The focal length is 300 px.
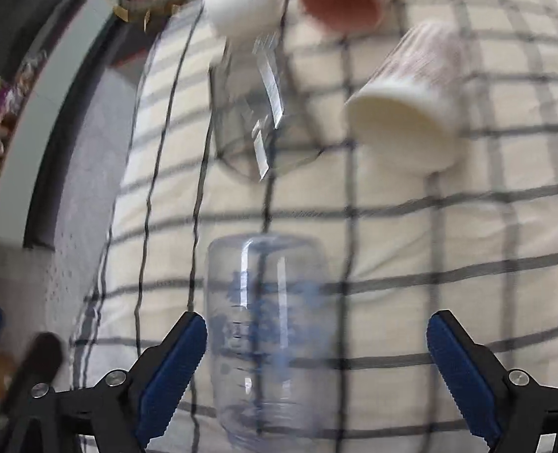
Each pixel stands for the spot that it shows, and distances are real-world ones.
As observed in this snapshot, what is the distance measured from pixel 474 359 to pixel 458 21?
28.3 cm

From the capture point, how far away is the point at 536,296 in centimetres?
13.9

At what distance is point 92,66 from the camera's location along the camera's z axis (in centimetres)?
132.2

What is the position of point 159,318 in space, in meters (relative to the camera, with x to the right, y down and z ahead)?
(-0.101, 0.075, 0.232)

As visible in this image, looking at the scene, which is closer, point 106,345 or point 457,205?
point 457,205

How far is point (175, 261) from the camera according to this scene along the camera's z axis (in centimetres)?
23.7

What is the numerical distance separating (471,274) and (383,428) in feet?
0.375

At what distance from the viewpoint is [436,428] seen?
0.472 feet

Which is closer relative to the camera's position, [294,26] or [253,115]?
[253,115]

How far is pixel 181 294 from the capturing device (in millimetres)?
228

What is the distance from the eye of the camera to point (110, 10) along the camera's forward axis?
1276 millimetres

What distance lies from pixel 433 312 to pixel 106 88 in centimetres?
171.2

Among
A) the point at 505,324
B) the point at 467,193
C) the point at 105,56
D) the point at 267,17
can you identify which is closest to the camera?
the point at 505,324

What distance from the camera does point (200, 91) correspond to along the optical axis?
0.274 meters

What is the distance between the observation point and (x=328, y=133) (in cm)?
21.6

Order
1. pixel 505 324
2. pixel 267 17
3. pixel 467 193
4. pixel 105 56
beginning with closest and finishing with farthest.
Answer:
pixel 505 324 → pixel 467 193 → pixel 267 17 → pixel 105 56

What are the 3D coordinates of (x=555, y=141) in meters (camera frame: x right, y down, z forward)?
(0.204, -0.067, 0.150)

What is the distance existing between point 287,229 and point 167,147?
0.498ft

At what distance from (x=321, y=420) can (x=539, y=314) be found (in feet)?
0.531

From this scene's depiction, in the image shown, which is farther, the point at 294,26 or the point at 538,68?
the point at 294,26

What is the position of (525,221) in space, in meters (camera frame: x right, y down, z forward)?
(0.161, -0.004, 0.152)

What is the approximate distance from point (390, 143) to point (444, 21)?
0.519ft

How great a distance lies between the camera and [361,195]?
0.197 m
